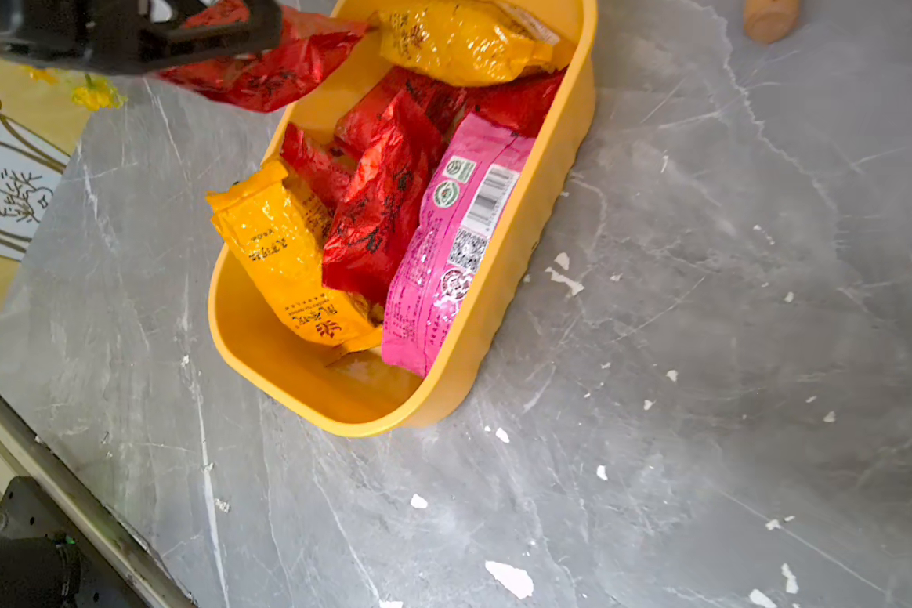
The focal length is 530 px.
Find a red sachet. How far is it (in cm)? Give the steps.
Location: (374, 226)
Opposite edges: (346, 290), (422, 111)
Size in pixels = √((422 - 346)² + (290 - 111)²) = 194 px
Physical size ≈ 9.8 cm
Depth = focal length · physical size / size in pixels = 530 · 9.8 / 194 = 26.8 cm
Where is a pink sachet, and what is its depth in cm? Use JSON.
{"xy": [484, 161], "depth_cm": 26.4}
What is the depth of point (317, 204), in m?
0.283
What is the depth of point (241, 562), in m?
0.338
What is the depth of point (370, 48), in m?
0.330
